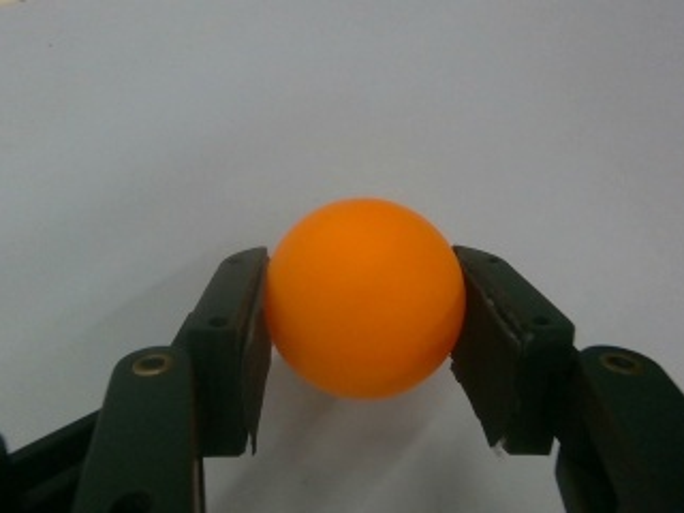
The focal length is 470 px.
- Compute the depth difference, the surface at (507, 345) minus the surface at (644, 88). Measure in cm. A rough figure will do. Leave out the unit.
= -15
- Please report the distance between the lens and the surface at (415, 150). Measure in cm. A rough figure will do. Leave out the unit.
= 18
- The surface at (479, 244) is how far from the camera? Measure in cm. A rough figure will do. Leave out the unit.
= 16
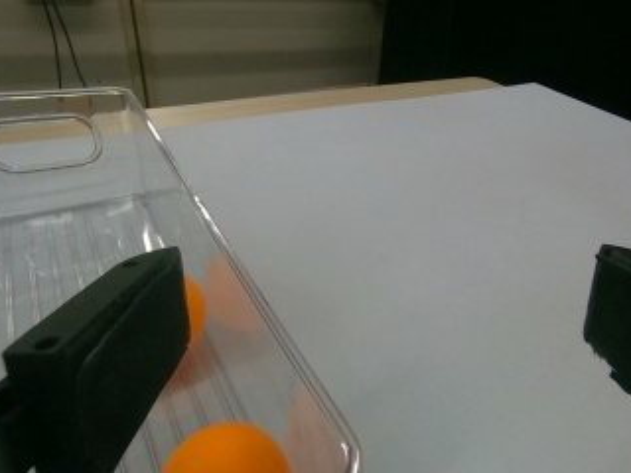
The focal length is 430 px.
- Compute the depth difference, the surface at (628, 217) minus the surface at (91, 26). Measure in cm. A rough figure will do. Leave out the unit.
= -96
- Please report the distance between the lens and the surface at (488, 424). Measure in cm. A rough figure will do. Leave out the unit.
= 18
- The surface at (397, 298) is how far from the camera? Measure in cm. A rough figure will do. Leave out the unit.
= 24
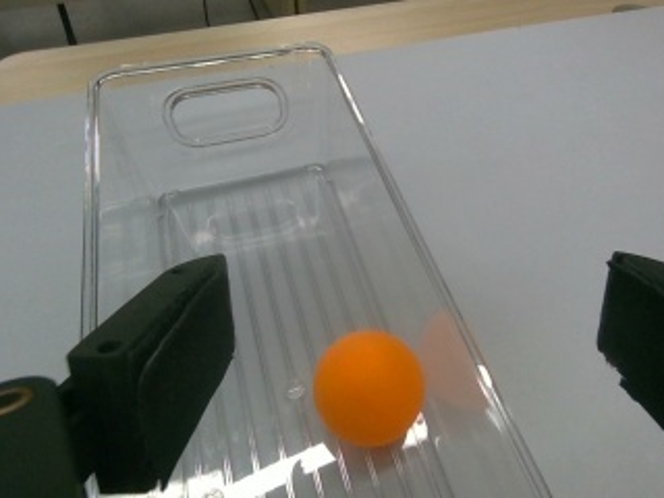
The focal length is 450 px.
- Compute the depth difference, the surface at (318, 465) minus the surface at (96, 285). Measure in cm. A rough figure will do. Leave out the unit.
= 4
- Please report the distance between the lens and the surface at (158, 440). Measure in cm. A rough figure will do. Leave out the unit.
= 7
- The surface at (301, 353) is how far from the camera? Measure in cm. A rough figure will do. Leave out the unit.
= 20
